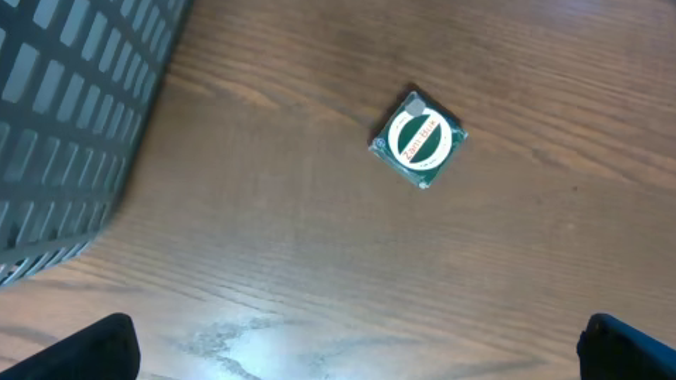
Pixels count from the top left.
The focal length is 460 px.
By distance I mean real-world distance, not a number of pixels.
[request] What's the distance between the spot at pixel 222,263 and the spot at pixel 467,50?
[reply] 304 millimetres
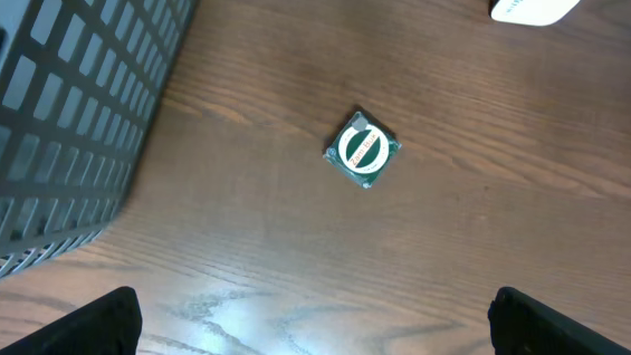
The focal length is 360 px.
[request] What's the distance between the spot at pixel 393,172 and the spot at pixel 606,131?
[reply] 285 millimetres
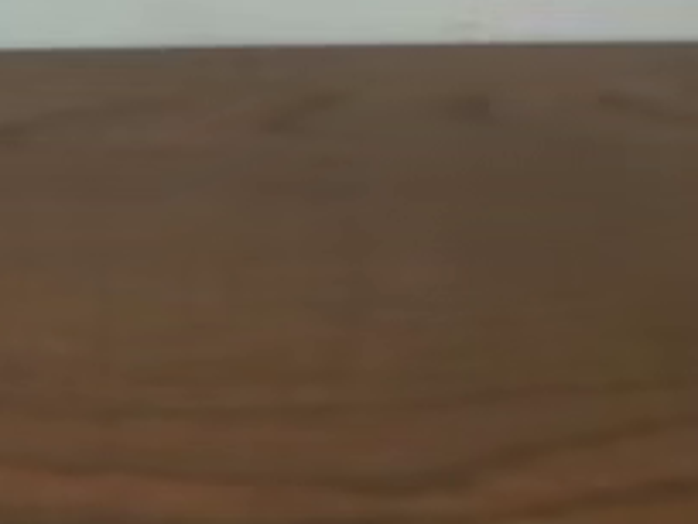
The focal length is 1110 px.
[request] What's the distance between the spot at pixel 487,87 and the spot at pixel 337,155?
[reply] 107 millimetres
